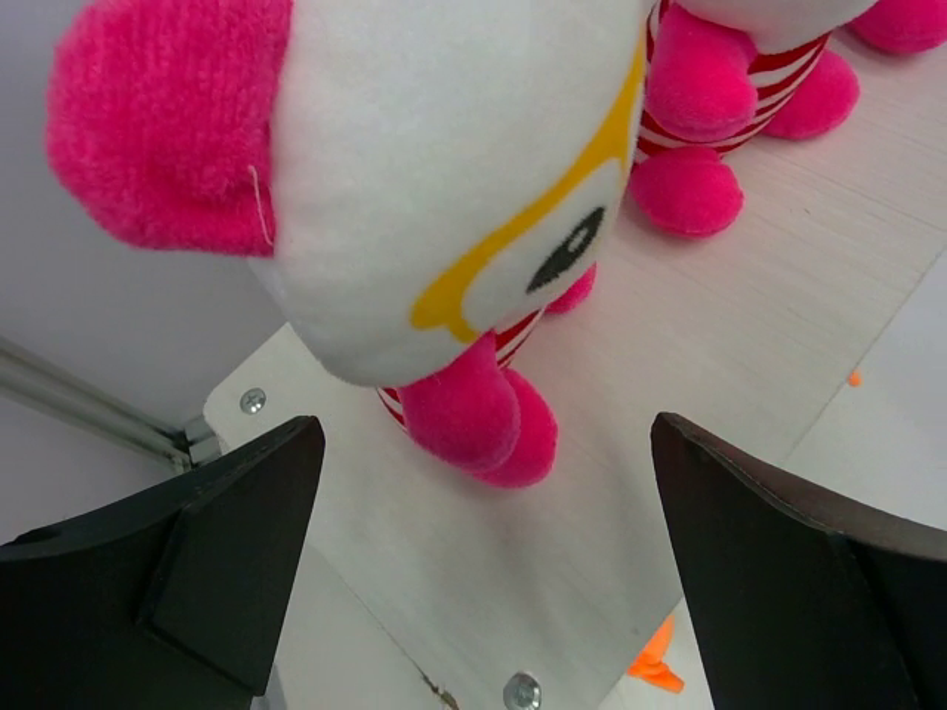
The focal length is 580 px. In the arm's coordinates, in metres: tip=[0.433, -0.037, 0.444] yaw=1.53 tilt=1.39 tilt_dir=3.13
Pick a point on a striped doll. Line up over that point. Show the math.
Striped doll: at (742, 70)
Going straight down, the gripper lands at: (484, 430)
Offset right in the picture ≈ 0.085 m
Offset up in the picture ≈ 0.114 m
Picture right, in the arm's axes = (cos(yaw), sin(yaw)) = (cos(1.53), sin(1.53)) = (0.041, 0.999)
Picture up, in the arm's axes = (-sin(yaw), cos(yaw)) = (-0.999, 0.041)
Move = offset right × picture right + offset up × picture up = 0.085 × (0.041, 0.999) + 0.114 × (-0.999, 0.041) = (-0.110, 0.090) m
New position = tip + move = (0.433, -0.037) + (-0.110, 0.090) = (0.323, 0.053) m
Distance to move = √((-0.110)² + 0.090²) = 0.142 m
Lined up before the move (within 0.02 m)? 0.142 ≥ 0.02, so no
